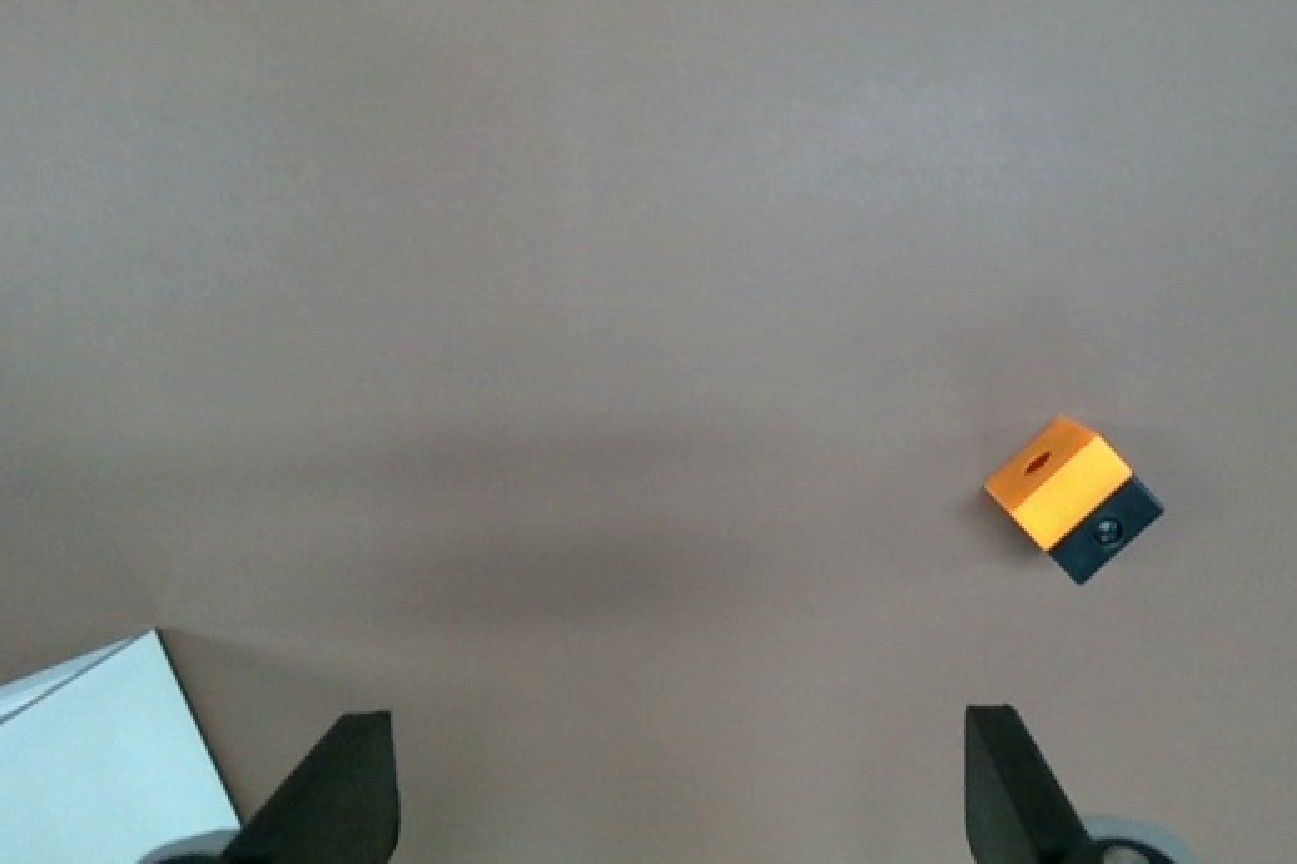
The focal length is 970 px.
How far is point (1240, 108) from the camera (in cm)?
62.9
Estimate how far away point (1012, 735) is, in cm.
13.5
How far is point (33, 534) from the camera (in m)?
0.674
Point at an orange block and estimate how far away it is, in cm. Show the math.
Pixel: (1070, 472)
Edge pixels: (1016, 519), (1102, 439)
Size in pixels = √((1102 - 1016)² + (519 - 439)²) = 117 px
True size ≈ 7.1 cm
Distance from the camera = focal length × true size / size in pixels = 970 × 7.1 / 117 = 58.9 cm
